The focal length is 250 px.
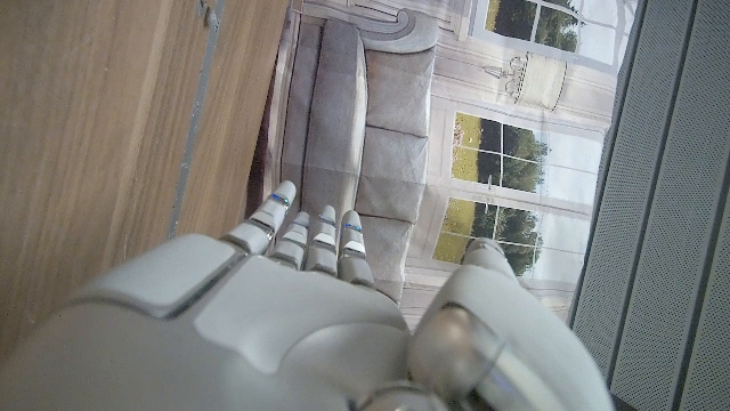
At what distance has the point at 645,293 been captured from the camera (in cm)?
105.0

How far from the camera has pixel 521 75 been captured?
61.1cm

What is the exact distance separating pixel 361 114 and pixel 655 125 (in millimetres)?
1449

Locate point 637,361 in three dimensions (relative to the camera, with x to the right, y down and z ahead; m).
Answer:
(1.101, 0.557, 1.041)

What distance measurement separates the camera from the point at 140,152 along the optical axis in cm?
20.7

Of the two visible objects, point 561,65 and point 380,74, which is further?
point 561,65

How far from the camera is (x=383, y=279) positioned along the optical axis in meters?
0.59

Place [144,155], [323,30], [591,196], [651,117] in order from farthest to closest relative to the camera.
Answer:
1. [651,117]
2. [591,196]
3. [323,30]
4. [144,155]

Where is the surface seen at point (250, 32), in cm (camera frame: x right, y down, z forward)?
(-17.1, -24.2, 36.6)

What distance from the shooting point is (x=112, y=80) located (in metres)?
0.17

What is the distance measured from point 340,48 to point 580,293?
5.061 feet

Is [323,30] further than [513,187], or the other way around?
[513,187]

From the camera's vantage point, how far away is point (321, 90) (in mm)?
531

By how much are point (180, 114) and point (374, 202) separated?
37.9 cm

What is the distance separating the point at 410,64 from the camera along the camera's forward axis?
0.57m

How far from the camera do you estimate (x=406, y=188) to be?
0.56m

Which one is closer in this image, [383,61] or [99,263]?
[99,263]

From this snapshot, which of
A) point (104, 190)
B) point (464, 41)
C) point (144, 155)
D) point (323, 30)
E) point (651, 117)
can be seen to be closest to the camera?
point (104, 190)

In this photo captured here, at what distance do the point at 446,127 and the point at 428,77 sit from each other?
113 millimetres

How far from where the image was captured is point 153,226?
24.7 centimetres

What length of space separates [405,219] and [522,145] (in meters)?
0.33

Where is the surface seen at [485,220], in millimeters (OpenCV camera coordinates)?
(268, 14, 582)

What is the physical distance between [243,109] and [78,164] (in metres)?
0.28
